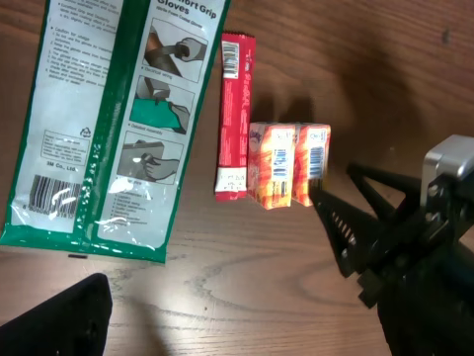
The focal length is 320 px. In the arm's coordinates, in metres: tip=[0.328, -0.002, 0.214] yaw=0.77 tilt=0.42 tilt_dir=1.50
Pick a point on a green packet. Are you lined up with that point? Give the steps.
Green packet: pixel (124, 62)
Where the gripper would land: (168, 176)
Gap right in the image: about -0.033 m
Gap up in the image: about 0.096 m
Image right, in the arm's axes = (cos(yaw), sin(yaw)) = (cos(0.77), sin(0.77)) = (0.718, 0.696)
Image up, in the arm's axes = (-sin(yaw), cos(yaw)) = (-0.696, 0.718)
Move = gap right * image right + gap up * image up = -0.033 * (0.718, 0.696) + 0.096 * (-0.696, 0.718) = (-0.091, 0.046) m
Target = tip + move = (0.328, -0.002) + (-0.091, 0.046) = (0.237, 0.044) m
Distance to move = sqrt((-0.091)^2 + 0.046^2) = 0.102 m
Lined up (within 0.02 m)? 0.102 >= 0.02, so no
